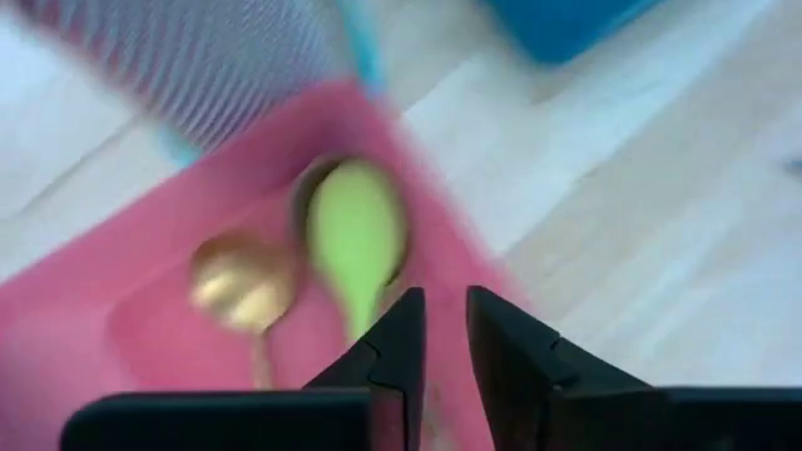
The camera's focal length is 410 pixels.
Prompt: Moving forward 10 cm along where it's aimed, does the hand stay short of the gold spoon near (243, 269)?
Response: no

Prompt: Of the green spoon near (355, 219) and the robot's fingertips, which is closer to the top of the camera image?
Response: The green spoon near (355, 219) is nearer the top of the camera image than the robot's fingertips.

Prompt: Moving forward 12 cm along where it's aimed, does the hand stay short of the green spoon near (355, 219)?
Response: no

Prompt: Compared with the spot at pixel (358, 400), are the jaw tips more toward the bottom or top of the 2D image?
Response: The jaw tips are nearer the top of the 2D image than the spot at pixel (358, 400).

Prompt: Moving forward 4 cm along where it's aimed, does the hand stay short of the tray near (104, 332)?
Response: yes

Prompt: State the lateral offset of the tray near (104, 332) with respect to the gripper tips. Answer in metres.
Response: It's 0.160 m left.

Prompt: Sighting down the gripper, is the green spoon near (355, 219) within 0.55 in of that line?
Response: no

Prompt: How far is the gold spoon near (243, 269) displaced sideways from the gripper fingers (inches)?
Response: It's 3.3 in left.

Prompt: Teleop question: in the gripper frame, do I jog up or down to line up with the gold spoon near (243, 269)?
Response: Shift down.

